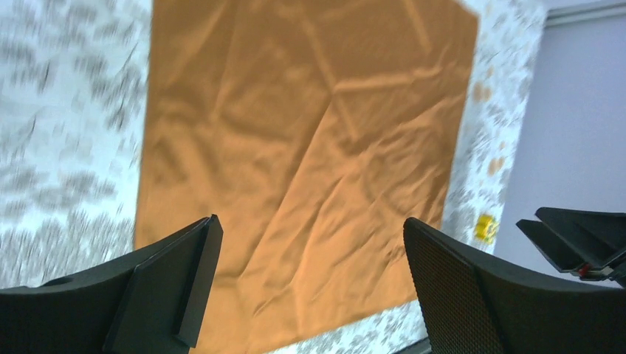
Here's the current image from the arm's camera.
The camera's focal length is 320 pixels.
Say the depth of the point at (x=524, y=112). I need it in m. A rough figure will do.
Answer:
0.72m
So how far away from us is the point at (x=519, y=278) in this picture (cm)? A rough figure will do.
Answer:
7cm
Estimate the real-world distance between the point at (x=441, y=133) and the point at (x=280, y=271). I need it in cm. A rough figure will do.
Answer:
34cm
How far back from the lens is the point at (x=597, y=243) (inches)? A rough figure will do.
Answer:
14in
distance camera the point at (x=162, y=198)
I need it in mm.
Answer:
258mm
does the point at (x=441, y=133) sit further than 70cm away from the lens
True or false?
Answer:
false
